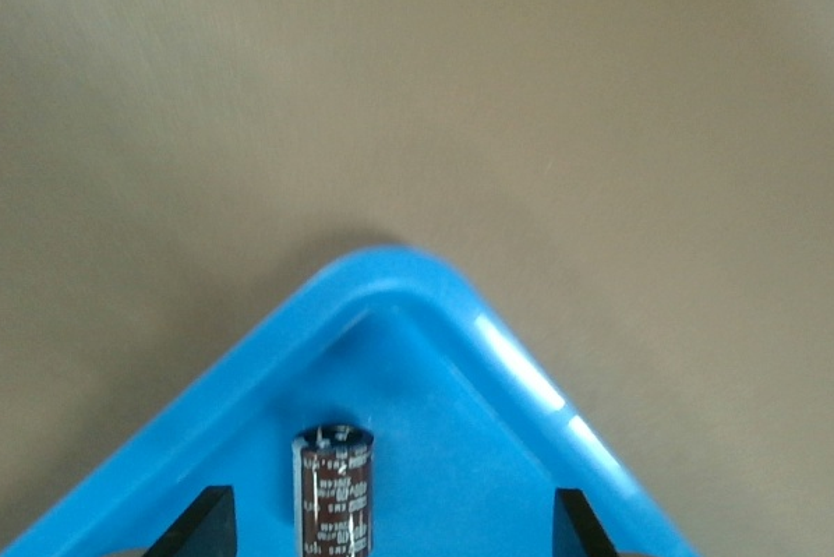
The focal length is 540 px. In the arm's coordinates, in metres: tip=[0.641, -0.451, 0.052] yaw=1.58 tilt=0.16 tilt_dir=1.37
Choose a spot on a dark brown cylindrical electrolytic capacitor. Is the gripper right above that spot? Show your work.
Dark brown cylindrical electrolytic capacitor: at (334, 496)
Where the gripper would land: (381, 450)
Gap right in the picture ≈ -0.019 m
Gap up in the picture ≈ -0.007 m
Picture right, in the arm's axes = (cos(yaw), sin(yaw)) = (cos(1.58), sin(1.58)) = (-0.009, 1.000)
Picture up, in the arm's axes = (-sin(yaw), cos(yaw)) = (-1.000, -0.009)
Move = gap right · picture right + gap up · picture up = -0.019 · (-0.009, 1.000) + (-0.007) · (-1.000, -0.009) = (0.007, -0.019) m
Target = tip + move = (0.641, -0.451) + (0.007, -0.019) = (0.648, -0.470) m
Length of the move = √(0.007² + (-0.019)²) = 0.02025 m
Lined up (within 0.02 m)? 0.02025 ≥ 0.02, so no
